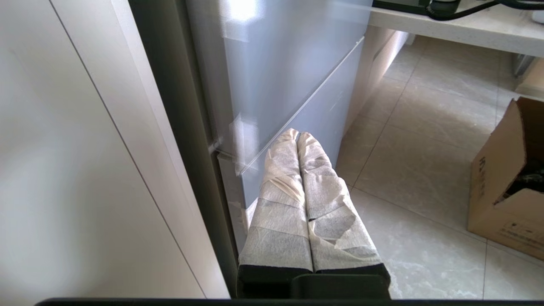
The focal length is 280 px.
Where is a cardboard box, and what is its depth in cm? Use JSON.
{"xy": [508, 182], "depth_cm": 103.3}
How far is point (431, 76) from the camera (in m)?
2.27
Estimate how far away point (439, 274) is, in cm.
111.3
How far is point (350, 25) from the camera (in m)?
0.67
